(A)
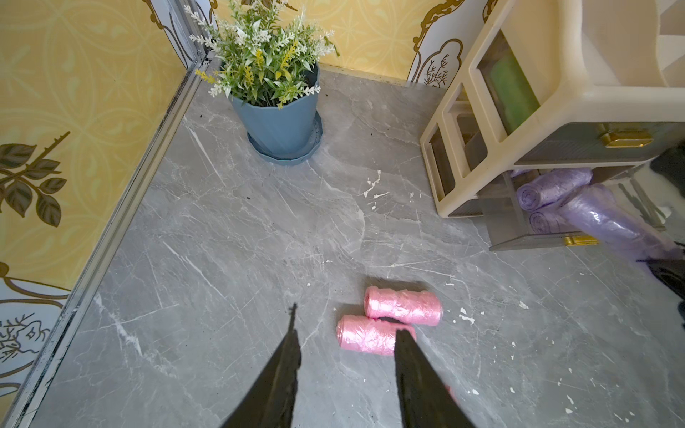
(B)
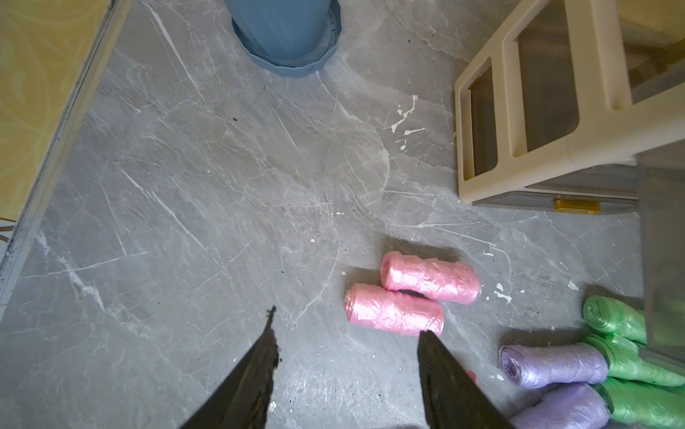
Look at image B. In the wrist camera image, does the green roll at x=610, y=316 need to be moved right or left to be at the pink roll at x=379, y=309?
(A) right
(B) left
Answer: (B) left
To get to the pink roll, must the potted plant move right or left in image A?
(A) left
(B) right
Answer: (B) right
